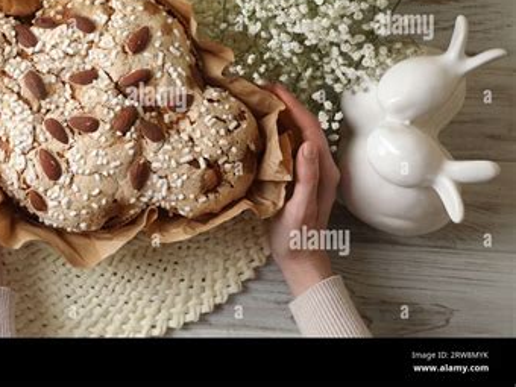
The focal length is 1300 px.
What depth would a depth sensor at the camera report for the knit cuff @ (328, 311) in cm?
107.9 centimetres
Estimate depth: the parchment paper liner. (Unit: cm)
103.9 centimetres
What's the camera depth reading for the woven straw placemat in cm?
109.6 centimetres
What's the camera depth reading for the white ceramic bunny figurine in cm?
102.4 centimetres
How far would I have to move to get from the white ceramic bunny figurine @ (410, 143) to the knit cuff @ (328, 311) in a straight line in cm?
16.1 centimetres
Can you tell how far the point at (358, 235) is from the camera in cm?
113.7 centimetres
Estimate how far from the lens the point at (257, 129) is. (Unit: cm)
104.6 centimetres
